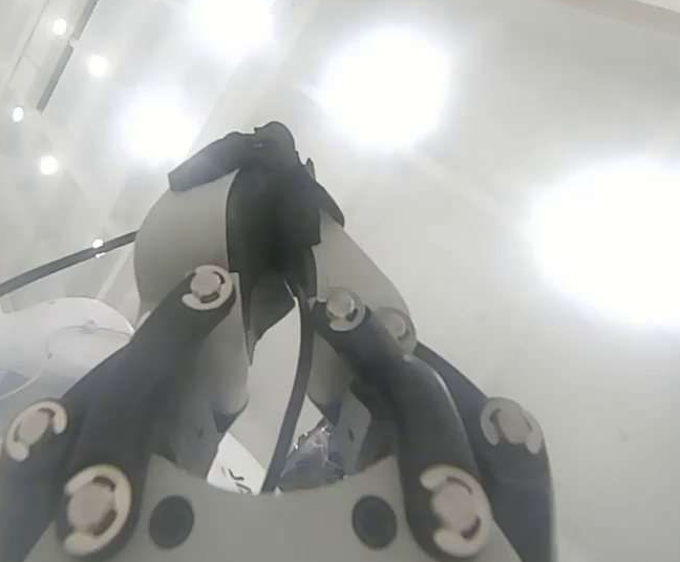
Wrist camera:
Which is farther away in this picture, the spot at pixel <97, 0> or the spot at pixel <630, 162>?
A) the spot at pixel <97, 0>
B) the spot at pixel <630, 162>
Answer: A)
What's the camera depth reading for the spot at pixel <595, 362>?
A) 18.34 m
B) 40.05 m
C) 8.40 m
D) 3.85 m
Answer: D)
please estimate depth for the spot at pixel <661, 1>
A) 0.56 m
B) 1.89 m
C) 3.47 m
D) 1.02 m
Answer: C)
